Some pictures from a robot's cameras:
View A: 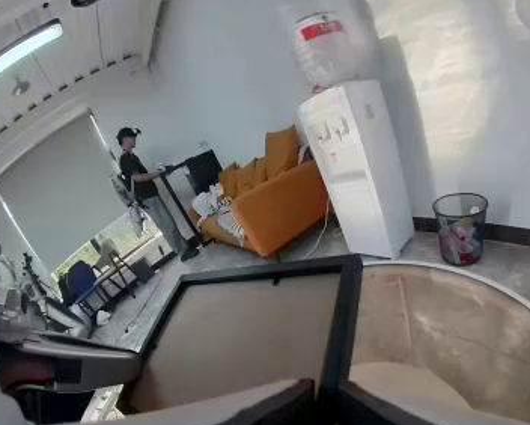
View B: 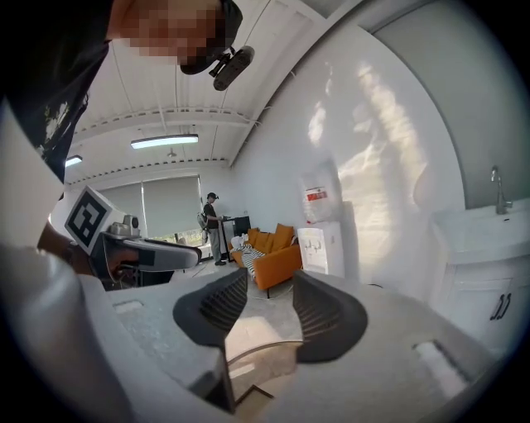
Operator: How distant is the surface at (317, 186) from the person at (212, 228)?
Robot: 2.60 metres
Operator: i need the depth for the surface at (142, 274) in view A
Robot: 3.14 metres
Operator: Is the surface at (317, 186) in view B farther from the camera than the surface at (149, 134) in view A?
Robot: no
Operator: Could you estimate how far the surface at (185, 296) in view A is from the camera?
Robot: 0.20 metres
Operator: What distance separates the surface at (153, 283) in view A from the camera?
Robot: 2.83 metres
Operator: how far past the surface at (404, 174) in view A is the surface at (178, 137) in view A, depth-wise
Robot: 2.32 metres
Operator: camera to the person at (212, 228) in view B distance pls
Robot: 2.80 metres
